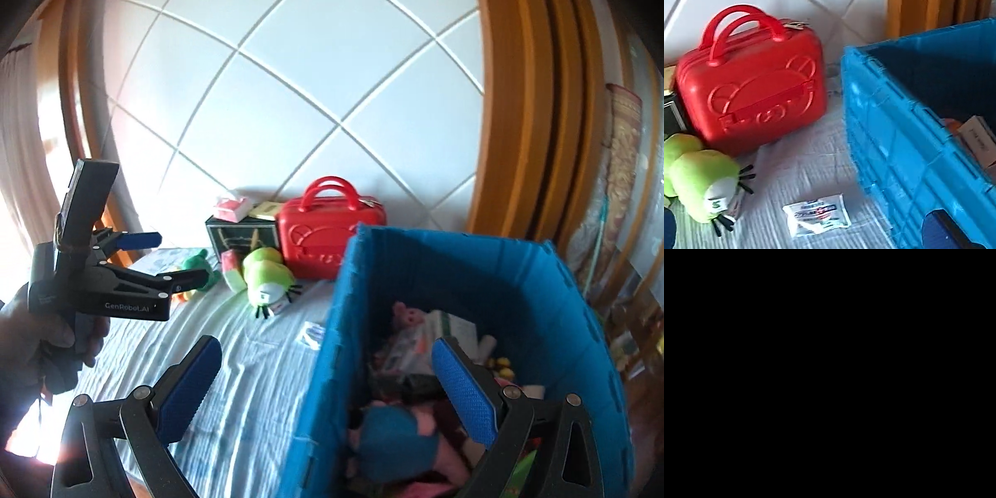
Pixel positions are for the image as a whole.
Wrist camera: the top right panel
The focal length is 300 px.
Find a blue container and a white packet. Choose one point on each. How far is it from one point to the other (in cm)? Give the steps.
Blue container: at (899, 145), depth ≈ 31.2 cm
White packet: at (819, 215), depth ≈ 52.8 cm
Gap in the image plane ≈ 15.8 cm
Depth gap = 52.8 - 31.2 = 21.6 cm
Distance = sqrt(gap in the image plane^2 + depth gap^2) = sqrt(15.8^2 + 21.6^2) = 26.8 cm
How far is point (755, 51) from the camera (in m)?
0.549
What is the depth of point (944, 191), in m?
0.248
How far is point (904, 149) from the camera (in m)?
0.304
